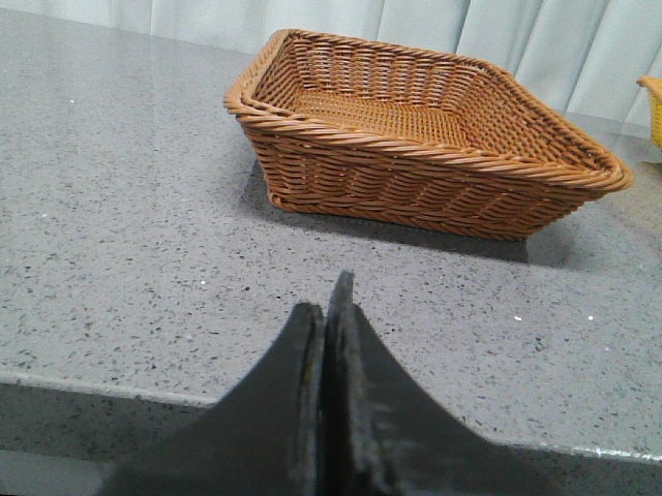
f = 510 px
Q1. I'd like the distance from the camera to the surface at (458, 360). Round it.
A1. 9 inches

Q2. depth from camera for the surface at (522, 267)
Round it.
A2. 12 inches

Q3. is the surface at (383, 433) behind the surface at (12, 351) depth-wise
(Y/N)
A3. N

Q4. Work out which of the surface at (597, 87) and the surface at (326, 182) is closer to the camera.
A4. The surface at (326, 182)

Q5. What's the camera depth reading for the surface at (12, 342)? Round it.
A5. 7 inches

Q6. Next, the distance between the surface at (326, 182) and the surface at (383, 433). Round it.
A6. 9 inches

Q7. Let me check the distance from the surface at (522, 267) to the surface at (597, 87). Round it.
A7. 23 inches

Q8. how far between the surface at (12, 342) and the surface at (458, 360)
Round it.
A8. 7 inches

